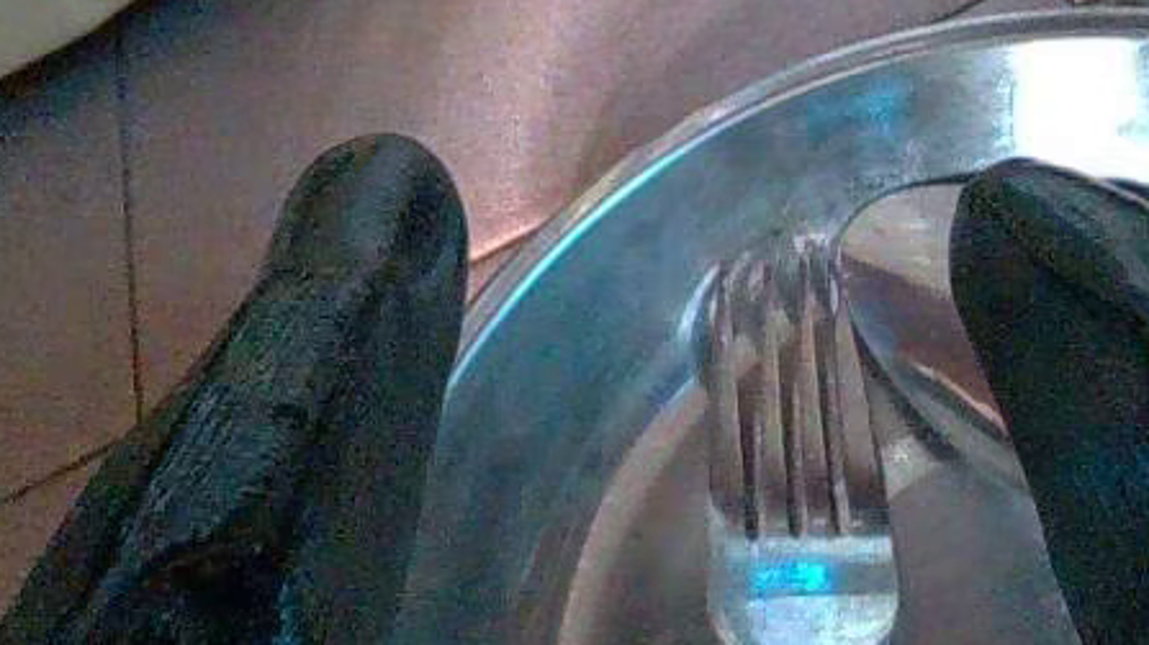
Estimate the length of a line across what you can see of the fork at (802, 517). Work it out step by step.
Real size ≈ 2.2 cm
Edges: (711, 520), (886, 516)
Size in the image = √((886 − 711)² + (520 − 516)²) = 175 px
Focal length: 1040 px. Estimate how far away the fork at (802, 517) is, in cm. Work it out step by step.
Distance = focal length × real size / size in the image = 1040 × 2.2 / 175 = 13.1 cm
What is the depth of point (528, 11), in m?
0.226
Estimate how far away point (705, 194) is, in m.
0.150
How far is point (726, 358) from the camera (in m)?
0.148
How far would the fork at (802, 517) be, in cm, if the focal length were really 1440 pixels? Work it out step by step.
Distance = focal length × real size / size in the image = 1440 × 2.2 / 175 = 18.1 cm
